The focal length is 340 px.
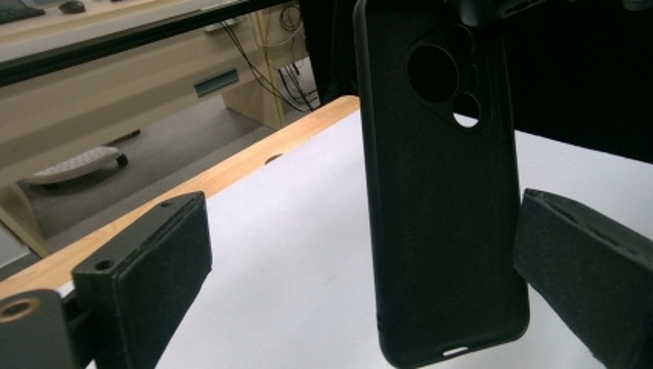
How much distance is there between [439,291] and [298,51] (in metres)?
1.736

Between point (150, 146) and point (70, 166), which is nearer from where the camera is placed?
point (70, 166)

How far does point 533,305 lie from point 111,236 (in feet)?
1.611

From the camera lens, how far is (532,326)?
26.8cm

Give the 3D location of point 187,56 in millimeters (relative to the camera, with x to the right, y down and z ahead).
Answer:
(-571, -522, 1352)

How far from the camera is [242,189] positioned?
0.456m

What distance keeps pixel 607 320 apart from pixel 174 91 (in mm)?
1543

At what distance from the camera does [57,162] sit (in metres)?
1.199

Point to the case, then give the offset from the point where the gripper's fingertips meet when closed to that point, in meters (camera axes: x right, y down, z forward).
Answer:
(439,208), offset (0.042, 0.004, 0.040)

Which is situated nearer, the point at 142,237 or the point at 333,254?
the point at 142,237

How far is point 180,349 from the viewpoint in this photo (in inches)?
11.44

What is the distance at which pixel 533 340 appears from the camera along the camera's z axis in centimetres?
26.0

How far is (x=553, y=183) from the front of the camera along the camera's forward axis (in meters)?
0.393

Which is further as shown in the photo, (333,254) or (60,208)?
(60,208)

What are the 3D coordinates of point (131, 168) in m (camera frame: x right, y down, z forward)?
(-1.017, -0.082, 1.725)

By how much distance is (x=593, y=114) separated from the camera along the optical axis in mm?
871

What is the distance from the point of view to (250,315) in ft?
1.010

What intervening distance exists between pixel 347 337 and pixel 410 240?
0.569ft
